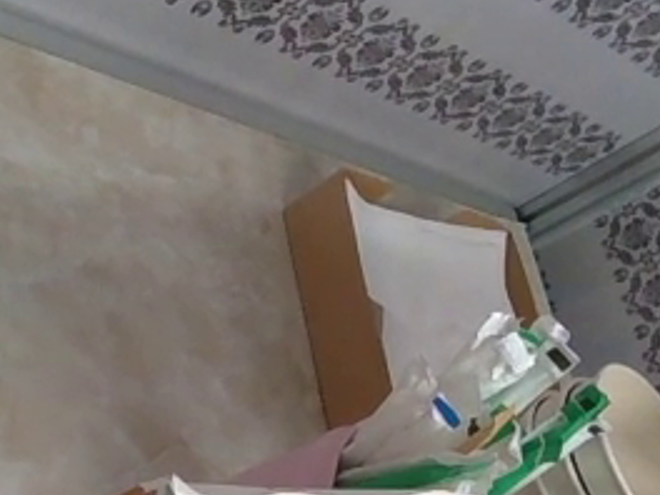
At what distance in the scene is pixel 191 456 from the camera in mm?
541

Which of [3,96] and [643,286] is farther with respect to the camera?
[643,286]

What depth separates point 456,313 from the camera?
0.739 metres

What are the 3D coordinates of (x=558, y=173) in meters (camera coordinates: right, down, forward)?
(0.215, -0.067, 1.003)

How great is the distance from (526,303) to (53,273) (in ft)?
1.379

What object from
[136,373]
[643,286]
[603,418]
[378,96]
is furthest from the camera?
[643,286]

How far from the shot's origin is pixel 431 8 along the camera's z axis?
0.742 meters

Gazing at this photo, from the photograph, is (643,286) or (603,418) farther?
(643,286)

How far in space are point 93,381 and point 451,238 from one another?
348 mm

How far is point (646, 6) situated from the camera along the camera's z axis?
2.630 feet

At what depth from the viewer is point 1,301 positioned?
495 mm

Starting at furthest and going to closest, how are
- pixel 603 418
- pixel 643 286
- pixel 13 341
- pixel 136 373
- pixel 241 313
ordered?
pixel 643 286, pixel 241 313, pixel 136 373, pixel 13 341, pixel 603 418

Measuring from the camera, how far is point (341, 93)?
801mm

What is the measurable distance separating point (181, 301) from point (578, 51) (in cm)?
41.0

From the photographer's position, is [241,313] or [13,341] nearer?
[13,341]

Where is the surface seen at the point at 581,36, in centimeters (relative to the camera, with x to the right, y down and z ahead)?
(18.8, -15.9, 81.4)

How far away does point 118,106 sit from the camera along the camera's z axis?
0.634 meters

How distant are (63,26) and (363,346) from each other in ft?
0.927

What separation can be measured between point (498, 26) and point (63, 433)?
46.7 cm

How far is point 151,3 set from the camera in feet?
2.169

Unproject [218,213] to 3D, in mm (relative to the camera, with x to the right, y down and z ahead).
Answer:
(-75, -22, 658)

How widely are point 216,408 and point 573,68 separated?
1.464 ft

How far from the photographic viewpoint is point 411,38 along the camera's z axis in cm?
76.4
